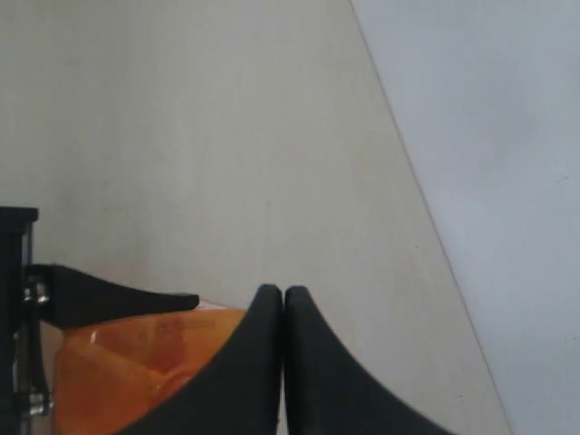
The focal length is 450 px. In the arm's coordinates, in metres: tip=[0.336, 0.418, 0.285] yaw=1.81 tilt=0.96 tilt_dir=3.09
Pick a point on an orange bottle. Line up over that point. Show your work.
Orange bottle: pixel (144, 362)
Spot straight below the gripper: (147, 409)
Error right in the picture ≈ -0.026 m
Error up in the picture ≈ -0.001 m
Picture right, in the arm's axes = (cos(yaw), sin(yaw)) = (cos(1.81), sin(1.81)) = (-0.237, 0.972)
Picture up, in the arm's axes = (-sin(yaw), cos(yaw)) = (-0.972, -0.237)
Move = error right · picture right + error up · picture up = -0.026 · (-0.237, 0.972) + (-0.001) · (-0.972, -0.237) = (0.007, -0.025) m
New position = tip + move = (0.336, 0.418) + (0.007, -0.025) = (0.343, 0.393) m
Distance to move = √(0.007² + (-0.025)²) = 0.026 m
Lined up already (within 0.02 m)? 0.026 ≥ 0.02, so no
